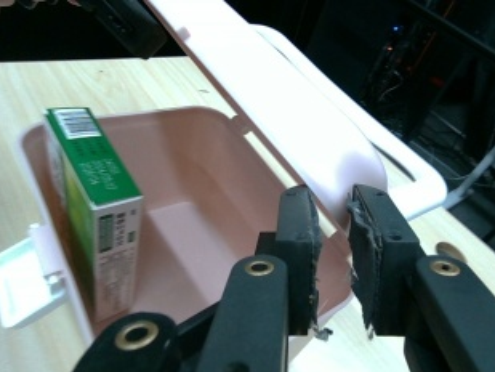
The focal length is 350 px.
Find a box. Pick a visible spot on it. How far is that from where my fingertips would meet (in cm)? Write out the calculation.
Where the fingertips would meet: pixel (328, 212), depth ~ 11.2 cm
Box: pixel (100, 193), depth ~ 19.9 cm
Ahead = object depth - fingertip depth = 19.9 - 11.2 = 8.7 cm
Right of the fingertips ~ -12.4 cm
Down from the fingertips ~ -0.6 cm
Distance = sqrt(ahead**2 + right**2 + down**2) = sqrt(8.7**2 + (-12.4)**2 + (-0.6)**2) = 15.2 cm
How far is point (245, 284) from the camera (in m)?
0.064
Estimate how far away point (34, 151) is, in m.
0.243
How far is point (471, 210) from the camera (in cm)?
174.2
